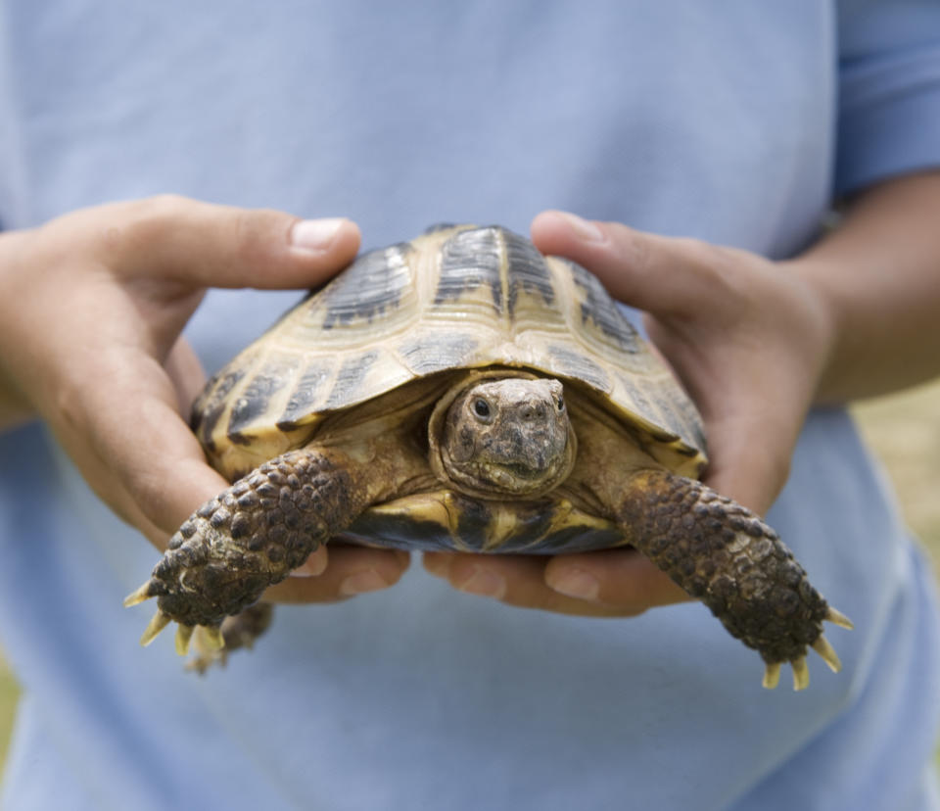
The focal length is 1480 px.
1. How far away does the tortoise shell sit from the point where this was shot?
34.6 cm
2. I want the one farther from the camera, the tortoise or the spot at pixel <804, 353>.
the spot at pixel <804, 353>
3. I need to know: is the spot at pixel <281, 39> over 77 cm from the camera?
no
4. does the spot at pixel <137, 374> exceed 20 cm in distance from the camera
yes
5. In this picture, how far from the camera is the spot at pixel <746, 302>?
38.9 cm
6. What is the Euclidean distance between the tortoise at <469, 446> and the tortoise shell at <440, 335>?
2.7 cm
